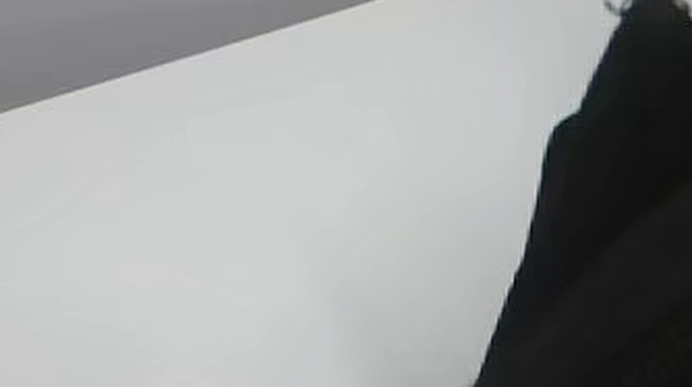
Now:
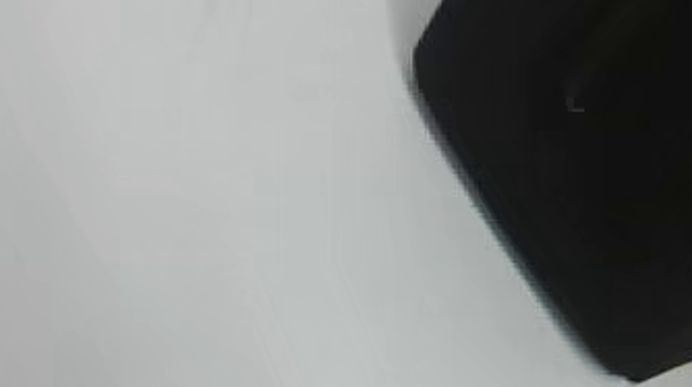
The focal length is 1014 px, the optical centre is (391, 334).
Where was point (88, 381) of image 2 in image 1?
out of view
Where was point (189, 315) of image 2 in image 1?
out of view
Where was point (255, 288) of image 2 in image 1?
out of view
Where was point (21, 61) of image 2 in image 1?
out of view
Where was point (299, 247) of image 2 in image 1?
out of view
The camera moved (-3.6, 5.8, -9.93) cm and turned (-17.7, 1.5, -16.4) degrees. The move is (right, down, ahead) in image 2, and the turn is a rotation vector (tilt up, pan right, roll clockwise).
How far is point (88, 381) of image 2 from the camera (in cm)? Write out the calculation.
Match in image 1: out of view, so can't triangulate
Depth by eye ≈ 35.8 cm
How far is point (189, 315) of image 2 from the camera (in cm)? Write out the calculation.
Match in image 1: out of view, so can't triangulate
Depth by eye ≈ 37.1 cm
